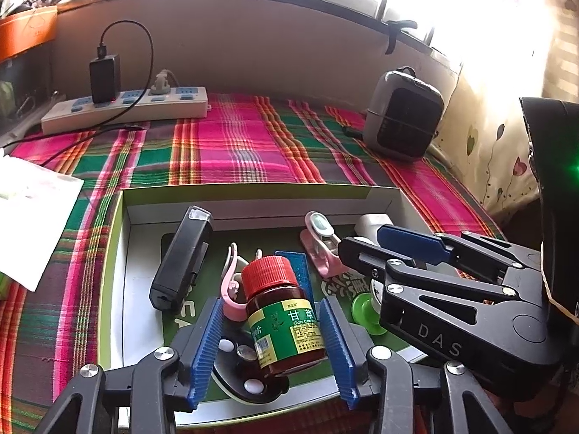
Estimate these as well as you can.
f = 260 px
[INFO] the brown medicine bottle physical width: 3.0 centimetres
